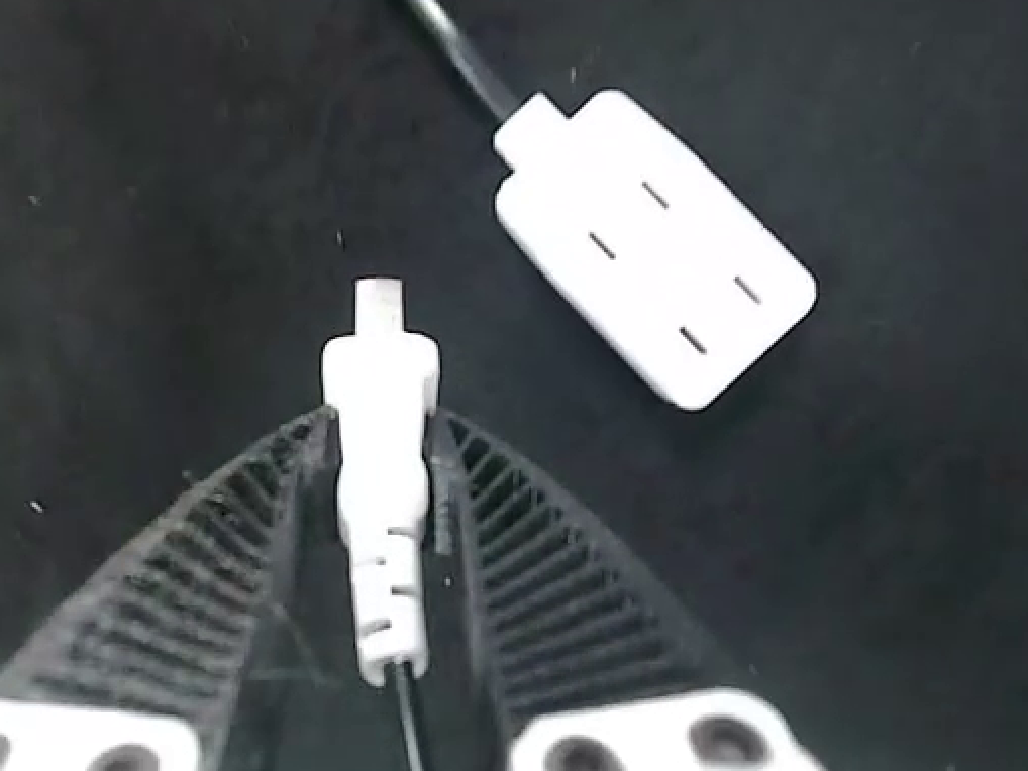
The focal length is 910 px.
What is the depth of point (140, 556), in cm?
9.7
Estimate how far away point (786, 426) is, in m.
0.165
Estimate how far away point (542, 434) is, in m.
0.169
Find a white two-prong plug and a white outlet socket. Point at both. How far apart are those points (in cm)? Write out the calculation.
White two-prong plug: at (378, 374), depth ≈ 12.7 cm
White outlet socket: at (651, 265), depth ≈ 14.3 cm
Difference across the image ≈ 4.5 cm
Depth difference = 14.3 − 12.7 = 1.6 cm
Distance = √(difference across the image² + depth difference²) = √(4.5² + 1.6²) = 4.8 cm
